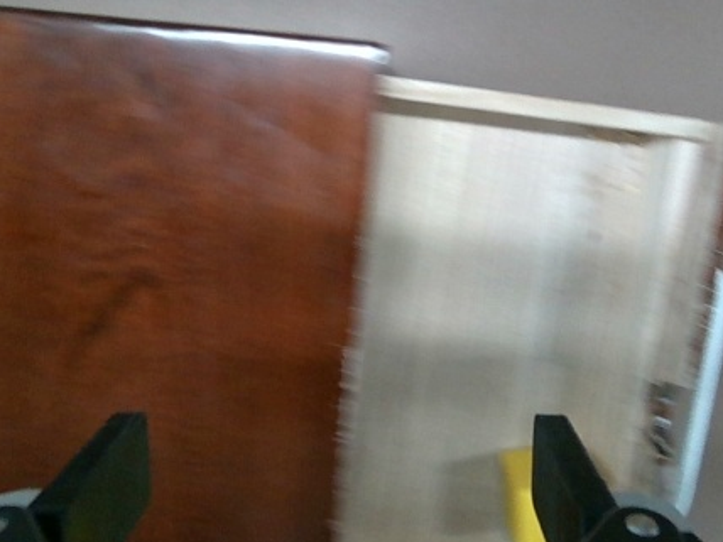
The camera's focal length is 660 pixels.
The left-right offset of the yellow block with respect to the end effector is 4 inches right.
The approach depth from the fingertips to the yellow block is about 9 inches.
